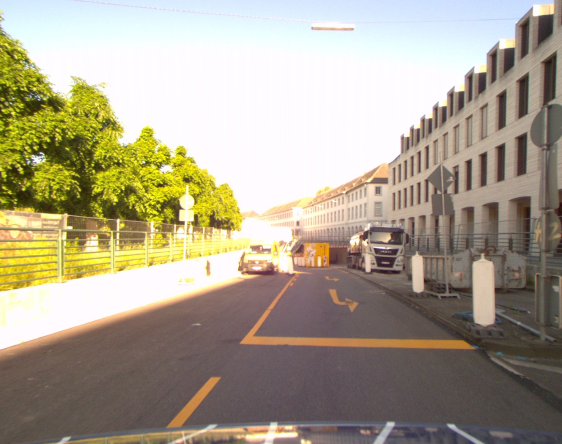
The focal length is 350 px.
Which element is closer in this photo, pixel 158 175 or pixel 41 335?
pixel 41 335

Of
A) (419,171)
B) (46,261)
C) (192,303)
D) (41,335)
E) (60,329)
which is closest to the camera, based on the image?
(41,335)

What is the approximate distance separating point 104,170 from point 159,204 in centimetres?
556

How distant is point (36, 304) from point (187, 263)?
27.1ft

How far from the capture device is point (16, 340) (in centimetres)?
580

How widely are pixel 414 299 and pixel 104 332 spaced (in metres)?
7.87

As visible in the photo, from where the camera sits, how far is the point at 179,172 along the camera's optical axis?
33627mm

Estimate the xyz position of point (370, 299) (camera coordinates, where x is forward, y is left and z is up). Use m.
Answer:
(11.14, -2.90, -2.54)

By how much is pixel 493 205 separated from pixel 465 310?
75.7ft

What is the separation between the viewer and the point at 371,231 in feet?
76.6

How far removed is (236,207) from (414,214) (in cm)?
2681

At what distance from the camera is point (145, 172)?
27130 mm

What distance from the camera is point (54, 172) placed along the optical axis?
566 inches

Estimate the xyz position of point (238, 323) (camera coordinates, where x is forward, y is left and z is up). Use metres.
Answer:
(7.69, 0.99, -2.32)

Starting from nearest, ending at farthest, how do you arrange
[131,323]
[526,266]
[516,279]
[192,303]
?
[131,323], [192,303], [516,279], [526,266]

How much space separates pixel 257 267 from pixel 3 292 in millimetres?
16422

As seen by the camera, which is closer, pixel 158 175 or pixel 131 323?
pixel 131 323

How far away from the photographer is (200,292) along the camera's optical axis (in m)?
13.4

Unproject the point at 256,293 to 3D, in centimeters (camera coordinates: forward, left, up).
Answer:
(1287, 94, -275)

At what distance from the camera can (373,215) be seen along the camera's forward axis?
215 ft

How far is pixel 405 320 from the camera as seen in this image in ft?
25.4

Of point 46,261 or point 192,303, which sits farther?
point 192,303

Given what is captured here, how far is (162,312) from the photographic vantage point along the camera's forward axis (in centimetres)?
910
